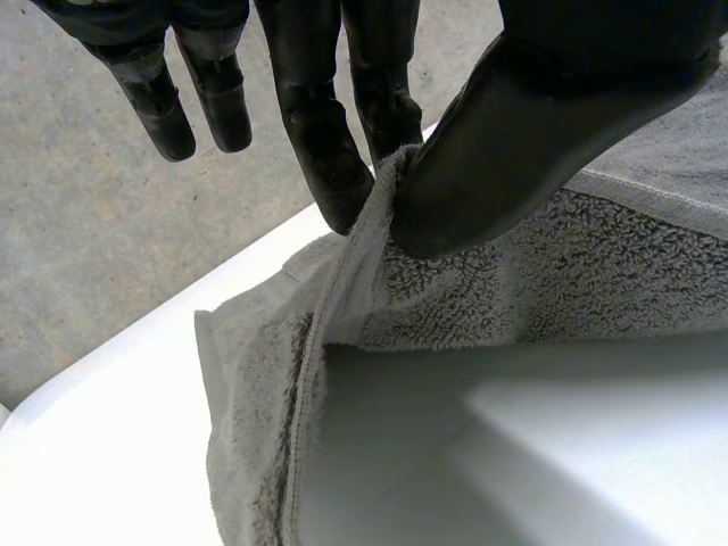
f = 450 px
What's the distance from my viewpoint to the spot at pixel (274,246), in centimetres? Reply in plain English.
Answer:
From the lens, the spot at pixel (274,246) is about 61.2 centimeters away.
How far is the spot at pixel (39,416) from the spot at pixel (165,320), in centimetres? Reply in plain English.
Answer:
The actual distance between the spot at pixel (39,416) and the spot at pixel (165,320) is close to 16.6 centimeters.
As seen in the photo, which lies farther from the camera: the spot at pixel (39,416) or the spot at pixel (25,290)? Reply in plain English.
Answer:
Looking at the spot at pixel (39,416) and the spot at pixel (25,290), the one further back is the spot at pixel (25,290).
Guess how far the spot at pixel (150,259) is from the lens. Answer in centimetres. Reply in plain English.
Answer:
The spot at pixel (150,259) sits 62.8 centimeters from the camera.
